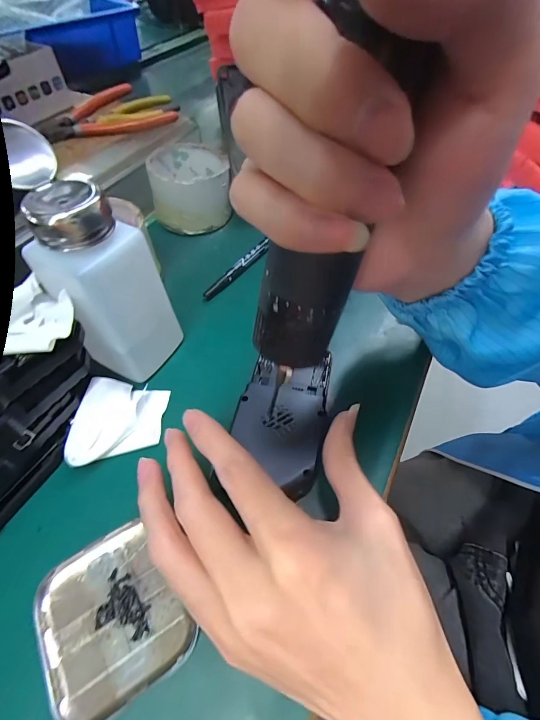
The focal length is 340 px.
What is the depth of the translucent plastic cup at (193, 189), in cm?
36.2
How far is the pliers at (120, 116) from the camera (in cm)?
37.5
